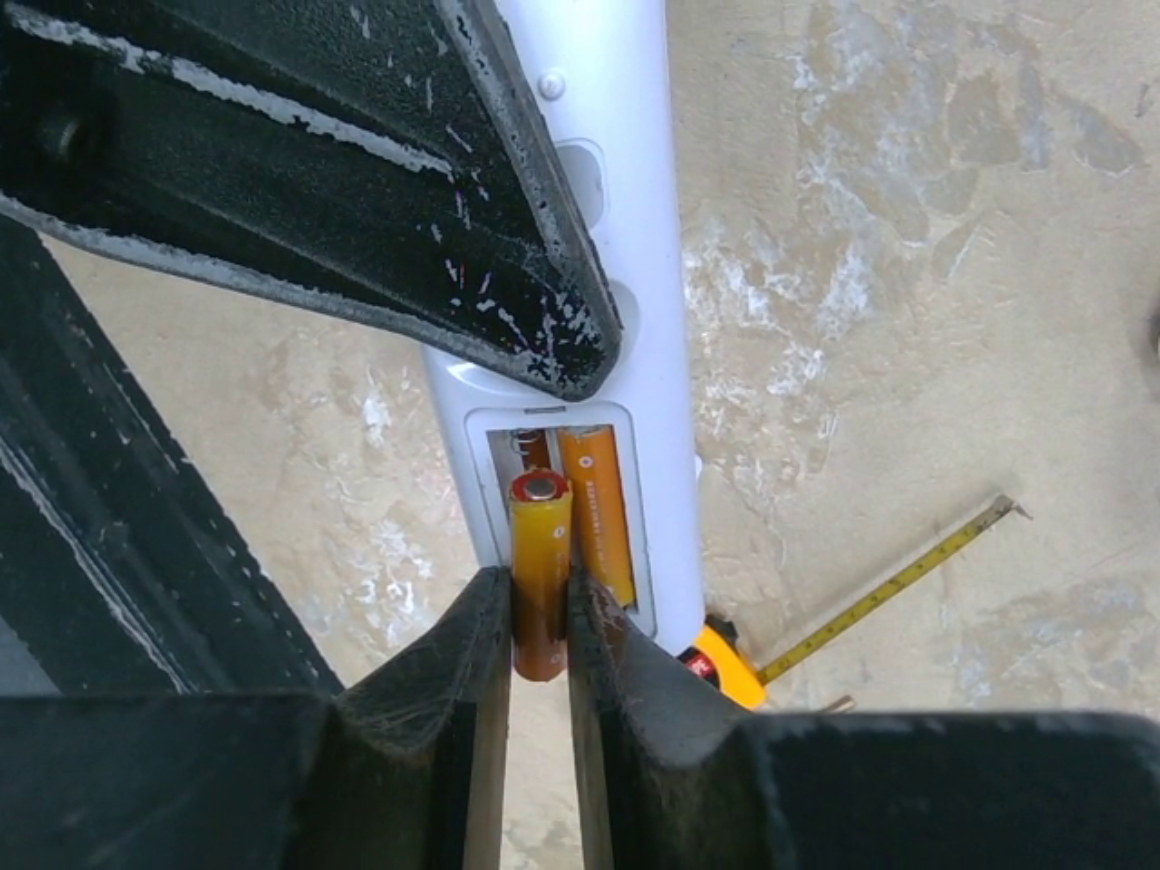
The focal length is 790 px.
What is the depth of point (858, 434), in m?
0.281
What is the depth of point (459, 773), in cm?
6.0
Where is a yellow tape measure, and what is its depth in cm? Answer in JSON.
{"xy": [1003, 506], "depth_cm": 28.0}
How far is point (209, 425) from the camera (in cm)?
29.1
